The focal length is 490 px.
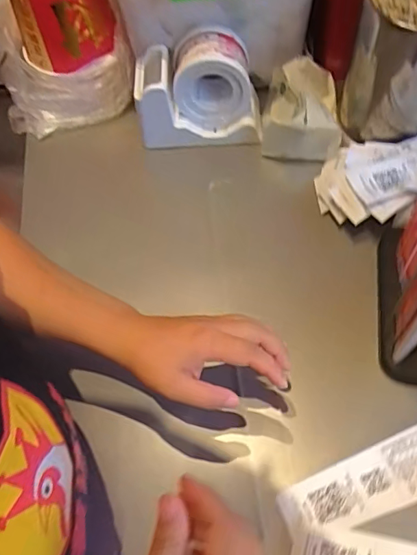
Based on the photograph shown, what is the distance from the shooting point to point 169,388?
379 millimetres

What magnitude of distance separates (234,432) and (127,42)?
1.585 ft

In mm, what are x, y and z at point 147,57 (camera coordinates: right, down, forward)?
(-70, -261, 630)

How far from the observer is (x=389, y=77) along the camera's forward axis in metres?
0.655

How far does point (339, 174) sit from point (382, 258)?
0.112 metres

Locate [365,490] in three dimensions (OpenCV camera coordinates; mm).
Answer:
(132, 180, 389)

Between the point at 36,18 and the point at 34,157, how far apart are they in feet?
0.526

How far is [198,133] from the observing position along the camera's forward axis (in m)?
0.646

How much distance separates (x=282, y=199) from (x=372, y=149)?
0.121 m

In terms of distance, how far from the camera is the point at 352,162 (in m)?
0.596

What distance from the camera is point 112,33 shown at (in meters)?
0.664

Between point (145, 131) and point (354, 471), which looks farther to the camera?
point (145, 131)

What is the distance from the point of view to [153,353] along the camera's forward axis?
15.12 inches

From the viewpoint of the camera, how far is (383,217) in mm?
533

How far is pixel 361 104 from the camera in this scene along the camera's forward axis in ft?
2.060

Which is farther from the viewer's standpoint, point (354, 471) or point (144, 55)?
point (144, 55)

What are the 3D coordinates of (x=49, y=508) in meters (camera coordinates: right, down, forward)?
(-0.092, 0.134, 0.280)

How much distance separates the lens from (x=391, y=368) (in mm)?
473

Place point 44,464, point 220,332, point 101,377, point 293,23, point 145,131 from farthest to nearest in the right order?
point 145,131
point 293,23
point 101,377
point 220,332
point 44,464

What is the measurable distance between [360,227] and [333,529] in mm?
327

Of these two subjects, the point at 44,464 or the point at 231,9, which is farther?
the point at 231,9

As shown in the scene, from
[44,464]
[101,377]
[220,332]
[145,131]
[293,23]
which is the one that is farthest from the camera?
[145,131]

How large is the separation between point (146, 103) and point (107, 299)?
29.1cm
